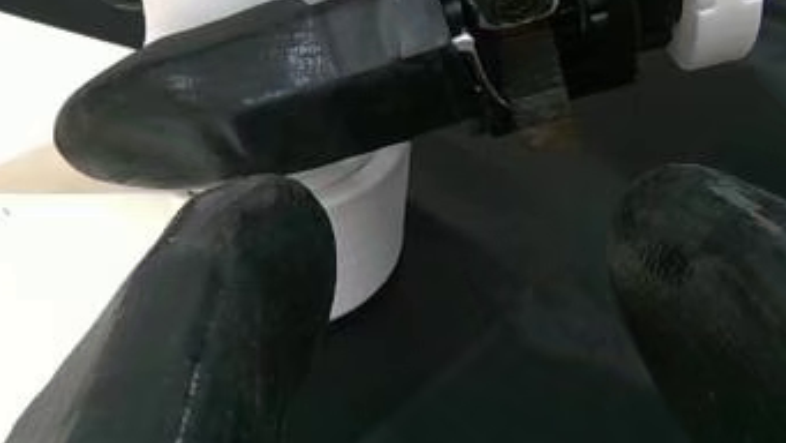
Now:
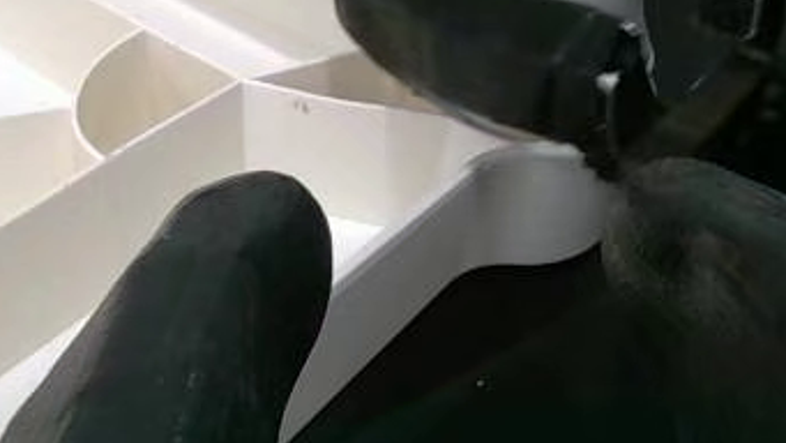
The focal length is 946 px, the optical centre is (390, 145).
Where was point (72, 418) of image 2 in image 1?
on the gripper
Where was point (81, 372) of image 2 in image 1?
on the gripper
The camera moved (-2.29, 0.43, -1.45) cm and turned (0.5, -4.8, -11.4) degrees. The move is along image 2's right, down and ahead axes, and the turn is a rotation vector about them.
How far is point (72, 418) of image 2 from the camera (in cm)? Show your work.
Same point in image 1: it moves with the camera, so can't triangulate
Estimated depth ≈ 6.0 cm
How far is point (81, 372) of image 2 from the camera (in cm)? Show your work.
Same point in image 1: it moves with the camera, so can't triangulate
Estimated depth ≈ 6.5 cm
